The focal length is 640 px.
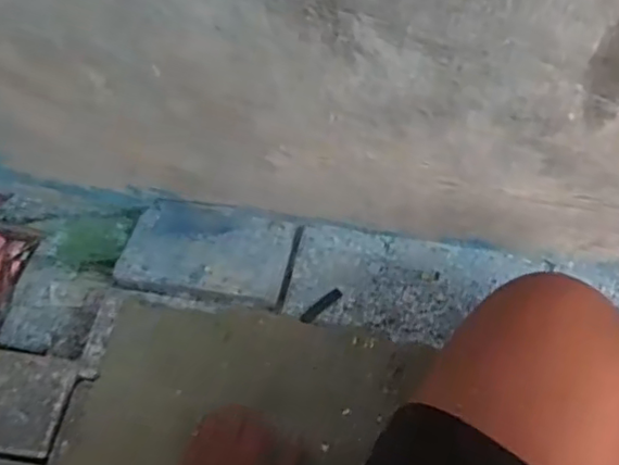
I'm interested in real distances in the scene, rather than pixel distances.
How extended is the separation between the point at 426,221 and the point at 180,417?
352 millimetres

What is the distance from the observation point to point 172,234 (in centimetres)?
86.8

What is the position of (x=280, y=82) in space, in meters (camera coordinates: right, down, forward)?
(-0.023, -0.129, 0.547)

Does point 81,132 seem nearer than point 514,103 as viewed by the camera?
No

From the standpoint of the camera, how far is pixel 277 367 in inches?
30.38

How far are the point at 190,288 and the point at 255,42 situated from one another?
1.305 ft

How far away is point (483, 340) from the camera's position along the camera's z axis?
586 mm

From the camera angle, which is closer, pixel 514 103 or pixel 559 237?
pixel 514 103

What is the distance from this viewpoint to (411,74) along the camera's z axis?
1.633 ft

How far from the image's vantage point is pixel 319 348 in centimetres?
77.3

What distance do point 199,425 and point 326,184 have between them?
0.286 metres

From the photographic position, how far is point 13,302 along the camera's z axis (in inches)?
35.71

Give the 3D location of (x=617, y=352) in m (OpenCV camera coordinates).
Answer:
(0.273, 0.107, 0.542)

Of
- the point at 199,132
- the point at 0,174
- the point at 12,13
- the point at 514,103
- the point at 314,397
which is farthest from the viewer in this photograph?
the point at 0,174

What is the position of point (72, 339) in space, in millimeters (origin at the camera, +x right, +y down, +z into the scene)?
(-289, 129, 895)

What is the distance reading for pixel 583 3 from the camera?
37.5cm

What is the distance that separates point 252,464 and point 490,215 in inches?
14.35

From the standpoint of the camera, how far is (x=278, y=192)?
0.771m

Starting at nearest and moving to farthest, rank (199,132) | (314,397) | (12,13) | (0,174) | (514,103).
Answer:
(514,103)
(12,13)
(199,132)
(314,397)
(0,174)

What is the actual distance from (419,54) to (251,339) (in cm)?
43.8

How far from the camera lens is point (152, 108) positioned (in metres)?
0.654

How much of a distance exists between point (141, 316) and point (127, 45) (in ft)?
1.193

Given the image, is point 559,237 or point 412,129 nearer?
point 412,129
